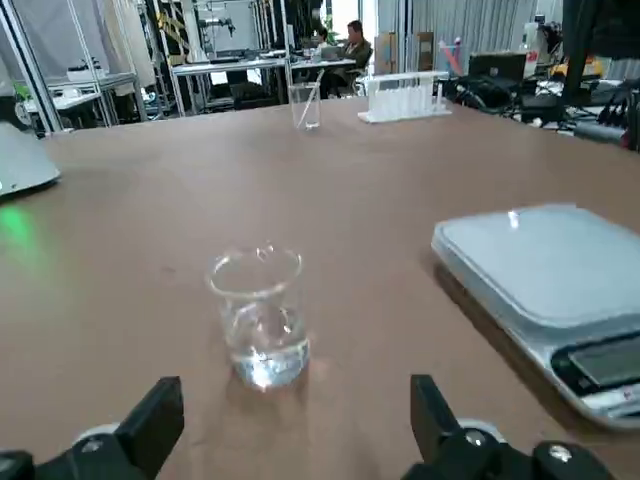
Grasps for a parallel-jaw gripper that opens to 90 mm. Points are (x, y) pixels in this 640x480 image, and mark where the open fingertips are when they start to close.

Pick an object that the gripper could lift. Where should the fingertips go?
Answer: [[198, 320], [320, 296]]

